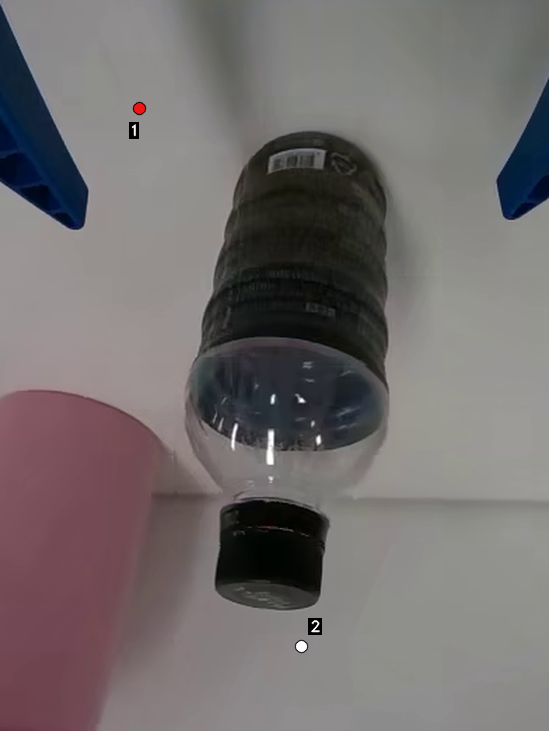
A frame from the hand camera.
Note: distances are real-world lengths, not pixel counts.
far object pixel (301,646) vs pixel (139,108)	Pixel (301,646).
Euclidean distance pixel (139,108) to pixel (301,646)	0.424 m.
